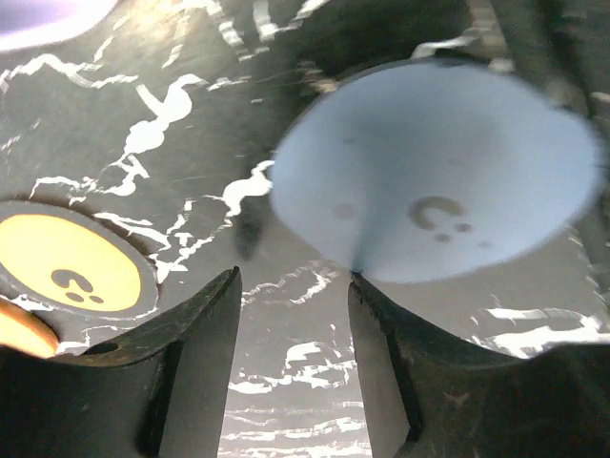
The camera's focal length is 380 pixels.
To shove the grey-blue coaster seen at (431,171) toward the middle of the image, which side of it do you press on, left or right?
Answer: Right
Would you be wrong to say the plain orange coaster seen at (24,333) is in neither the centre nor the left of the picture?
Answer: Yes
